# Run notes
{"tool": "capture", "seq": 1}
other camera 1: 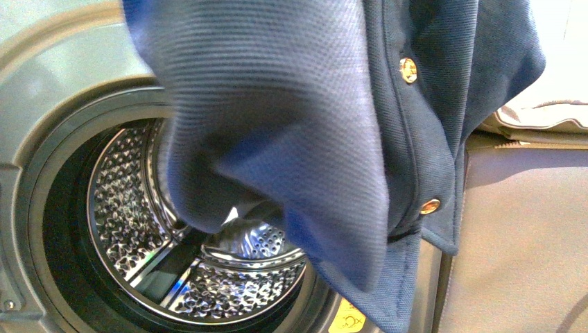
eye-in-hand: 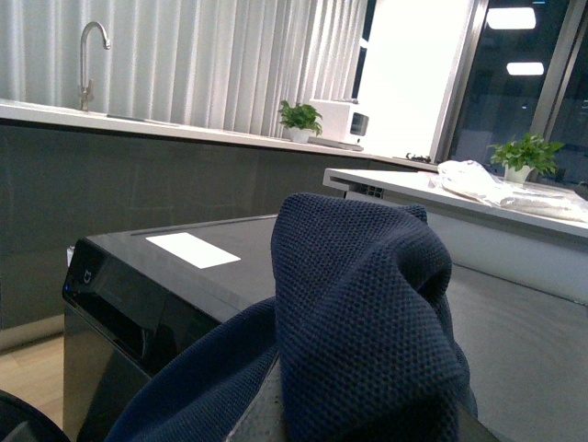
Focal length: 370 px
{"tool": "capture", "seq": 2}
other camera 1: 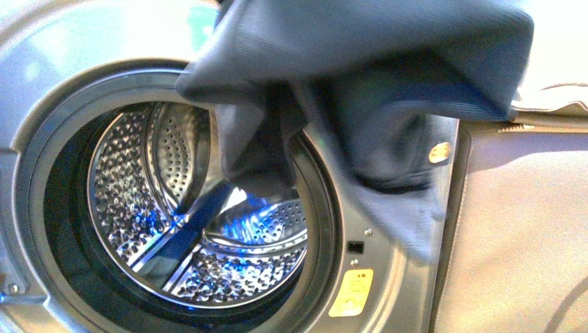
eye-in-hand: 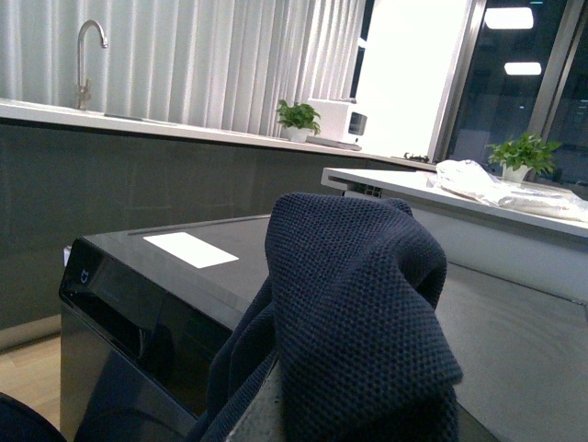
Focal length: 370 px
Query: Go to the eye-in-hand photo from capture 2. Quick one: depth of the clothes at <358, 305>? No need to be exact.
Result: 6 cm.
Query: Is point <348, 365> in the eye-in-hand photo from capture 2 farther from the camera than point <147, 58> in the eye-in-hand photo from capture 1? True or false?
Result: False.
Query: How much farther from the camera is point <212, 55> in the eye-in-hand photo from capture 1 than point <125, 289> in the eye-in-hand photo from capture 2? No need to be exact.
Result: 173 cm.
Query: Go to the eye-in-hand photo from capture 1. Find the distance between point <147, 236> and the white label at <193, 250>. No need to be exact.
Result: 7 cm.
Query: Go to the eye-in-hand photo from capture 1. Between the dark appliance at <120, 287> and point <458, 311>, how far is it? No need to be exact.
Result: 42 cm.
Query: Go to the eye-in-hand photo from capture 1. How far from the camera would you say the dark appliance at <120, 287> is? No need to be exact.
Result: 40 cm.
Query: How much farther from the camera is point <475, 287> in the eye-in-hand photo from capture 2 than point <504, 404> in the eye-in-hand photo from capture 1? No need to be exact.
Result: 30 cm.
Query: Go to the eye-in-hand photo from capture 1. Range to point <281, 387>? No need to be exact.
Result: 6 cm.
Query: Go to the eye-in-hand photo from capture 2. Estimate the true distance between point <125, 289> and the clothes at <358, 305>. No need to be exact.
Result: 38 cm.
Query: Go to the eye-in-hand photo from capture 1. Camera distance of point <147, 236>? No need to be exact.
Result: 50 cm.
